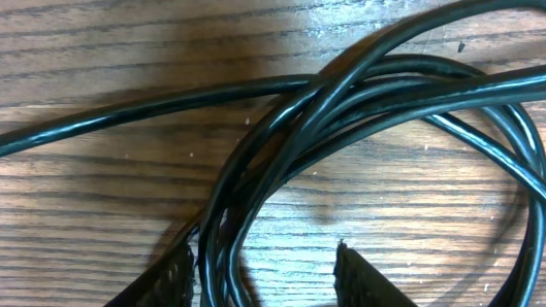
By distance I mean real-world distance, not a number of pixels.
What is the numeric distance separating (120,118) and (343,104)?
0.202 ft

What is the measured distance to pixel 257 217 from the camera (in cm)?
10.8

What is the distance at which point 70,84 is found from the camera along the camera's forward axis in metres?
0.092

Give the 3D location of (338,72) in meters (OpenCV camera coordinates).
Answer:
(0.018, -0.022, 0.091)

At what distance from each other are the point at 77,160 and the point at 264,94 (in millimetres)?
59

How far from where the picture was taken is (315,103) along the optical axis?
8.9cm

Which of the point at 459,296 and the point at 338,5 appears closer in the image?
the point at 338,5

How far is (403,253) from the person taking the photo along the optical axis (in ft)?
0.377

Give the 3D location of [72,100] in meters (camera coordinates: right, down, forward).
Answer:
(-0.056, -0.015, 0.093)

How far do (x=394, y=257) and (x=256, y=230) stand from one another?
0.159 feet

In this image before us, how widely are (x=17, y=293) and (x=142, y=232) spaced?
50mm

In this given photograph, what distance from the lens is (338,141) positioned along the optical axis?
0.095 metres

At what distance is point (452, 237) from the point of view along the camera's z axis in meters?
0.114

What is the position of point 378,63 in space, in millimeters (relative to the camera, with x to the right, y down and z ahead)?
(28, -24, 90)

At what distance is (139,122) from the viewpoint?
9.6cm

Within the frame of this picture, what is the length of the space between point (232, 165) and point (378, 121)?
1.68 inches

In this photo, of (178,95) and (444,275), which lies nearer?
(178,95)

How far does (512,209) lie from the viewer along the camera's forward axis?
112mm

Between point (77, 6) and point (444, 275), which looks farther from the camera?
point (444, 275)

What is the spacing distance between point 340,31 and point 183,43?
0.043 m

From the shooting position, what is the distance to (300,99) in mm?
91
